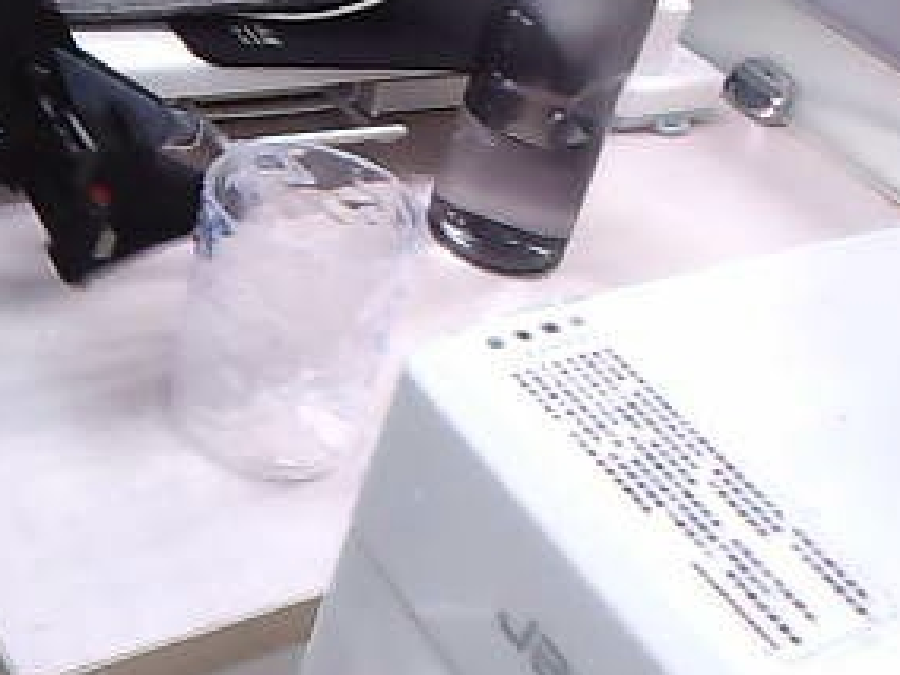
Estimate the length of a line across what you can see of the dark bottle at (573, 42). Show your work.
Real span ~ 6.4 cm
Edge pixels: (495, 16), (631, 61)
Apparent span = sqrt((631 - 495)**2 + (61 - 16)**2) = 143 px
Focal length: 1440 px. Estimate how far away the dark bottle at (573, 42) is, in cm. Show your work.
Depth = focal length * real span / apparent span = 1440 * 6.4 / 143 = 64.4 cm
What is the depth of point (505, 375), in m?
0.25
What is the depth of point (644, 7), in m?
0.64
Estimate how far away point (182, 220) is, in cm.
52.8
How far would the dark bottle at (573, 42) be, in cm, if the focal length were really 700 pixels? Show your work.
Depth = focal length * real span / apparent span = 700 * 6.4 / 143 = 31.3 cm
